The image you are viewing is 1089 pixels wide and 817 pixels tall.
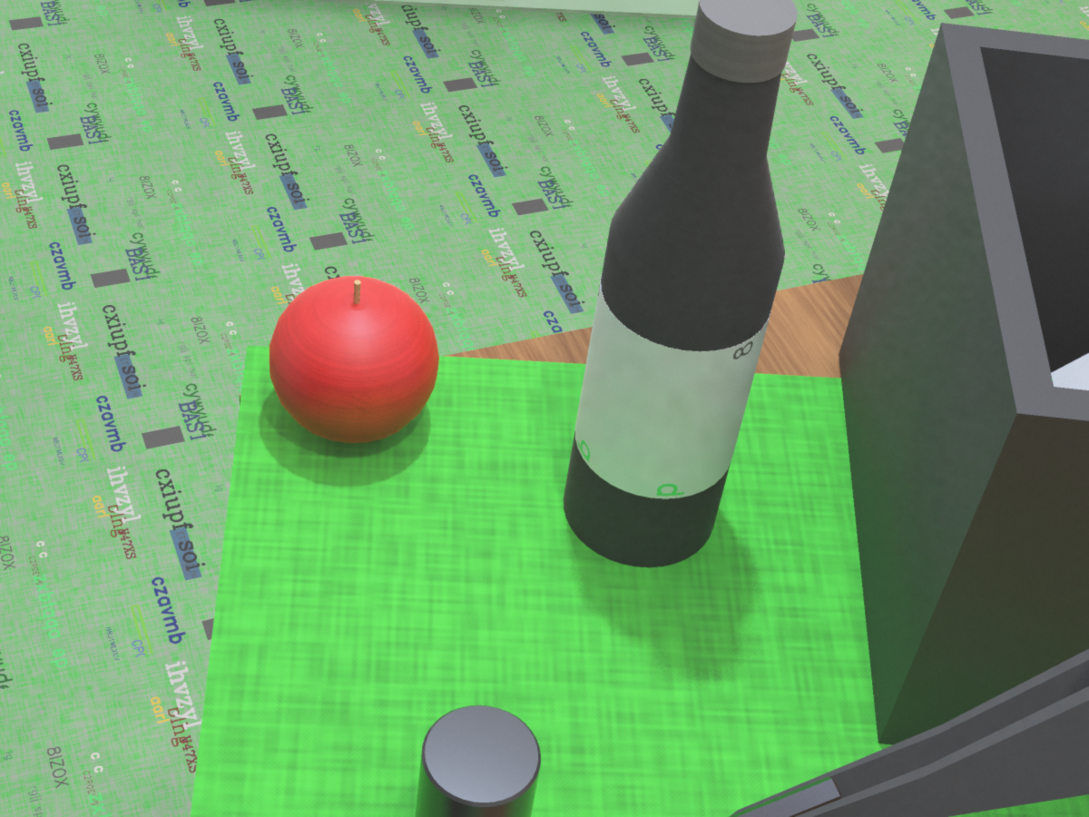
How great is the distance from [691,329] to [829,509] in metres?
0.152

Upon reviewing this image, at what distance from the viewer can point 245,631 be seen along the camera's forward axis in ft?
2.141

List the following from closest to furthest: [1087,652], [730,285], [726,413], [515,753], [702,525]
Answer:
[1087,652], [515,753], [730,285], [726,413], [702,525]

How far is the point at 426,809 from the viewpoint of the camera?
1.826 ft

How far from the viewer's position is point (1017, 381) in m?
0.536

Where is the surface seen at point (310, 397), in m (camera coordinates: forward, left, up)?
(0.685, 0.088, 0.004)

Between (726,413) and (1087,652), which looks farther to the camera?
(726,413)

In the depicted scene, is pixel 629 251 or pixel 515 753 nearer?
pixel 515 753

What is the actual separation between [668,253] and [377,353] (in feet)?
0.460

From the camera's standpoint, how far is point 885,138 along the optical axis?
2458mm

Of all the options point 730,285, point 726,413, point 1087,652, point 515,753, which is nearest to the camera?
point 1087,652

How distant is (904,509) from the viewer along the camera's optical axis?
2.119ft

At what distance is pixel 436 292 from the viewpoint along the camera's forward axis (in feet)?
7.051

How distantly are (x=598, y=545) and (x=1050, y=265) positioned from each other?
216mm

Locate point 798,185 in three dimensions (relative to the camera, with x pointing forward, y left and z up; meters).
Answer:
(2.365, -0.330, 0.290)

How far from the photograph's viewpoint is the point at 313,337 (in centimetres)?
68.2

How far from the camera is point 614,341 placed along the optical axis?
0.624 metres

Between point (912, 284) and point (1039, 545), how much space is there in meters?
0.135

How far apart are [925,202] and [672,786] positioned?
228 millimetres

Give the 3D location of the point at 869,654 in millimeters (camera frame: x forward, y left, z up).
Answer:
(674, -121, -91)

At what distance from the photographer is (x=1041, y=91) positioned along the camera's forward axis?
67.1cm

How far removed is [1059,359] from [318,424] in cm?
31.3
